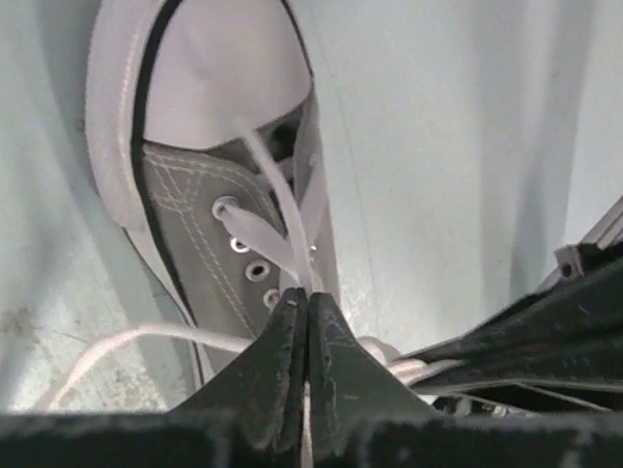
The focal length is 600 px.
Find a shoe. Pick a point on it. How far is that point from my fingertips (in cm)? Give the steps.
Where the fingertips would meet: pixel (308, 301), depth ≈ 14.9 cm
Shoe: pixel (200, 77), depth ≈ 18.1 cm
Forward = object depth - fingertip depth = 18.1 - 14.9 = 3.2 cm
Right of the fingertips ≈ -3.3 cm
Down from the fingertips ≈ -6.3 cm
Distance = sqrt(forward^2 + right^2 + down^2) = sqrt(3.2^2 + (-3.3)^2 + (-6.3)^2) = 7.8 cm
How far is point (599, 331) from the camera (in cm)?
19.1
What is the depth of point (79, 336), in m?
0.23
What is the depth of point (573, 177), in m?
0.54
